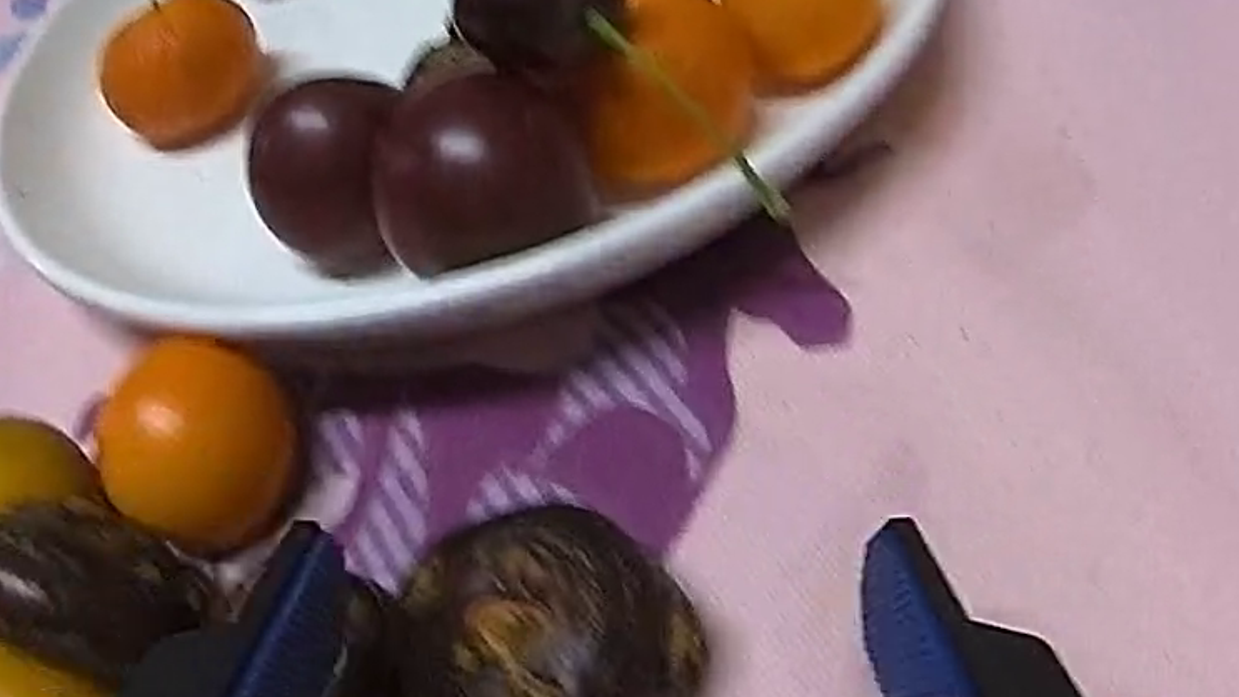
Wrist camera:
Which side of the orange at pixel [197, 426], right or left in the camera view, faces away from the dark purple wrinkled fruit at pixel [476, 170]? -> left
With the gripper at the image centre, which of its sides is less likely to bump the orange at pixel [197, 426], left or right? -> right
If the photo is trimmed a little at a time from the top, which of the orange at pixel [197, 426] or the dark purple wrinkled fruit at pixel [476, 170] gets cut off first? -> the dark purple wrinkled fruit
